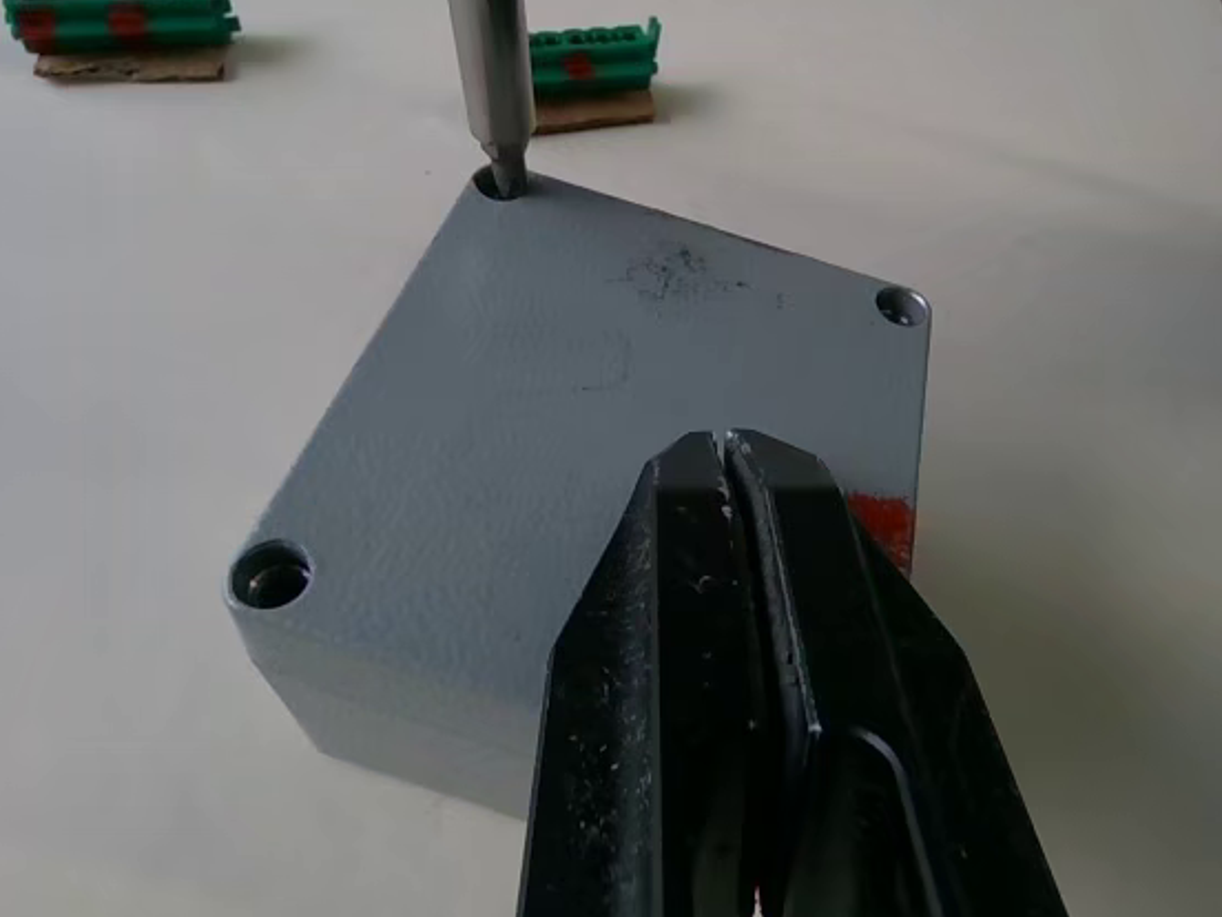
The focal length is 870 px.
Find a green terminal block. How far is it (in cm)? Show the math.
Location: (598, 60)
Edge pixels: (594, 30), (601, 93)
Span in pixels = √((601 - 594)² + (93 - 30)²) = 63 px
Physical span ≈ 1.5 cm
Distance = focal length · physical span / span in pixels = 870 · 1.5 / 63 = 20.7 cm
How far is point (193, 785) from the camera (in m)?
0.126
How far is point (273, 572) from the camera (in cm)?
9.4
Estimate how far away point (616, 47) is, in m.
0.218
